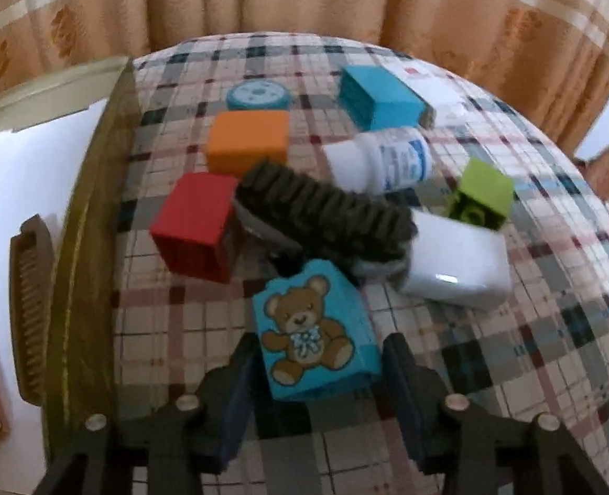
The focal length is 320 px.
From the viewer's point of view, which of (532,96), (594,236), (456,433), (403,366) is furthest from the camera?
(532,96)

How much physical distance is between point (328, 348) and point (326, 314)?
1.1 centimetres

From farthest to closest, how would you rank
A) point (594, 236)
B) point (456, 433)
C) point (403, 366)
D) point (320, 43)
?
1. point (320, 43)
2. point (594, 236)
3. point (403, 366)
4. point (456, 433)

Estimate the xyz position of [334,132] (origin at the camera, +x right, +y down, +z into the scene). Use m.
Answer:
(0.020, -0.080, 0.214)

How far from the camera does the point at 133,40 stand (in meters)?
0.328

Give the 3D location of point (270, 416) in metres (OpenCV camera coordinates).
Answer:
(-0.014, 0.064, 0.110)

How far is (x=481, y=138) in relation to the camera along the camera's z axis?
0.225 metres

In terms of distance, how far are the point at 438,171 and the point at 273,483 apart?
0.200 m

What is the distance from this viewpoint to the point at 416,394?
73 millimetres

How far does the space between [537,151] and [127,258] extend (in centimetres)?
31.8

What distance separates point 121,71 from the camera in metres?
0.169

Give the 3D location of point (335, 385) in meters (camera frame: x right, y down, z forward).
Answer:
(0.009, 0.042, 0.091)

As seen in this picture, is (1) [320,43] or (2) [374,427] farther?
(1) [320,43]

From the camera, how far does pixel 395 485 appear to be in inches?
3.67

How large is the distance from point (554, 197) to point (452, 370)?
0.557 feet

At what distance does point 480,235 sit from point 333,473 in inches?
4.90

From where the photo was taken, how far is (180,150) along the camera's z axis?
19.7 centimetres

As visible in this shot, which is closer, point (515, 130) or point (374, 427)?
point (374, 427)

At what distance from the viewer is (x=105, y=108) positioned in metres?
0.142

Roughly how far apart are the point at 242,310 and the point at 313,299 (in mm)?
48

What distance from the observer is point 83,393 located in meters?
0.082

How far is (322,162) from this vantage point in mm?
194
